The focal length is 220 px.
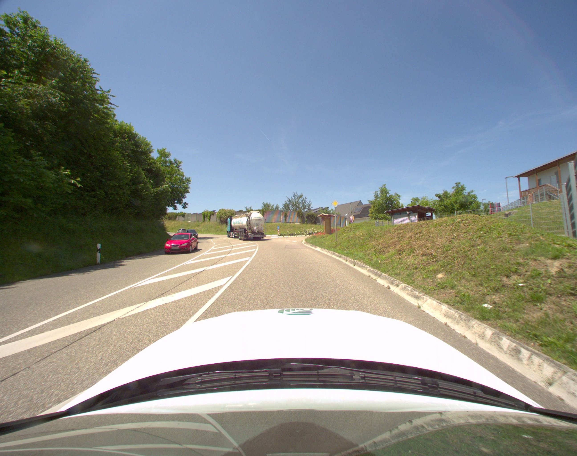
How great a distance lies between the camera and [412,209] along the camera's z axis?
20626 mm

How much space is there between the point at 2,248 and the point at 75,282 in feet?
15.9

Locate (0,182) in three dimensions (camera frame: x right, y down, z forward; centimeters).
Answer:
(-1162, -173, 859)

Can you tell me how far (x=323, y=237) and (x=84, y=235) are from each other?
1859 cm

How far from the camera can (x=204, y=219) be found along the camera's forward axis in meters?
79.3

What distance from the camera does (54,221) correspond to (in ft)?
37.4

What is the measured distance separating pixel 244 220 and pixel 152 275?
69.8 feet

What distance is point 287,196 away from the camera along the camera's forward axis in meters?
58.9

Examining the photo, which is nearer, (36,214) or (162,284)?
(162,284)

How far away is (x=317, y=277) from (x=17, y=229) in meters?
12.9

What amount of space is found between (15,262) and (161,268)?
5236 mm

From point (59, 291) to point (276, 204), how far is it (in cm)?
6011

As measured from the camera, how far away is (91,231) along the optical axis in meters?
13.4

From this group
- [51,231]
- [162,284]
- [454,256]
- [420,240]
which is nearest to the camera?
[454,256]

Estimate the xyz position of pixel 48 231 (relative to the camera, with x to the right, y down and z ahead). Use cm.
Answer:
(-1202, 21, 1064)

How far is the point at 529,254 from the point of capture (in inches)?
149

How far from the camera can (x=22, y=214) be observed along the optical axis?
10.4 m

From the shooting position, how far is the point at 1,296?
17.6ft

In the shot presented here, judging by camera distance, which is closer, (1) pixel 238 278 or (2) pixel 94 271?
(1) pixel 238 278

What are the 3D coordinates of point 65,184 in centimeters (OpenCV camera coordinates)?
(-1127, -210, 1074)

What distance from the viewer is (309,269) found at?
7.73m

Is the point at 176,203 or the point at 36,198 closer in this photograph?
the point at 36,198

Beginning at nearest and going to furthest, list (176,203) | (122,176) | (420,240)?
(420,240)
(122,176)
(176,203)
